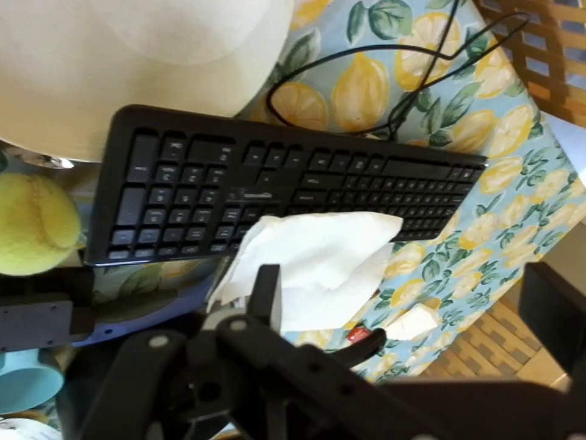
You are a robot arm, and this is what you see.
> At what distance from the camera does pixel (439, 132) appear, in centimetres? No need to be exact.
About 50 centimetres.
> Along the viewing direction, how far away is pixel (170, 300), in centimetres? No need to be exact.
About 43 centimetres.
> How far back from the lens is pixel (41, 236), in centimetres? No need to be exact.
About 27 centimetres.
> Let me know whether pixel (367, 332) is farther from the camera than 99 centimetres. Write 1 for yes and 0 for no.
0
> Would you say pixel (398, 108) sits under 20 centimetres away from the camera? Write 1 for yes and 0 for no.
0
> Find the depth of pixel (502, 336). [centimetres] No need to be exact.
About 109 centimetres.
